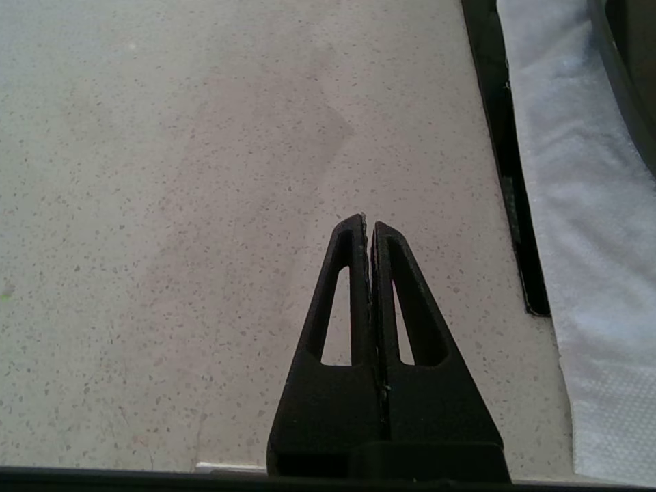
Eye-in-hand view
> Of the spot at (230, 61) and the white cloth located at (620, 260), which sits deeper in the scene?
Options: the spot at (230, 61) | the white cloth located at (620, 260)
the spot at (230, 61)
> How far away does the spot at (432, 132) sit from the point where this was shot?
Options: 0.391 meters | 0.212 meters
0.391 meters
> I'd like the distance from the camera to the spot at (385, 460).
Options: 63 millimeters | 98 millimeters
63 millimeters
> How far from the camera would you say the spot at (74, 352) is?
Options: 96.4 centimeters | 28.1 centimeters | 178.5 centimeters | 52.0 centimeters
28.1 centimeters
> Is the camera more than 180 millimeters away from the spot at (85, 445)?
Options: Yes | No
Yes
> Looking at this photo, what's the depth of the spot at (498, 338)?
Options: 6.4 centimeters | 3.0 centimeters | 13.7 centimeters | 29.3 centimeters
29.3 centimeters
